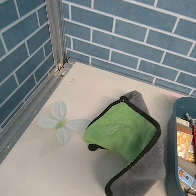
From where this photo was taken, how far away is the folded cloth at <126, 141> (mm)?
301
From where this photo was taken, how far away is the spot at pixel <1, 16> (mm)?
361
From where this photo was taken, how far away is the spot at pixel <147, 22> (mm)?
429
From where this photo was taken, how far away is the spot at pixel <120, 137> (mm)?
307
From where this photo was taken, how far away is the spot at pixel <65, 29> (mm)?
536
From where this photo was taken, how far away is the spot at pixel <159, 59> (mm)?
472
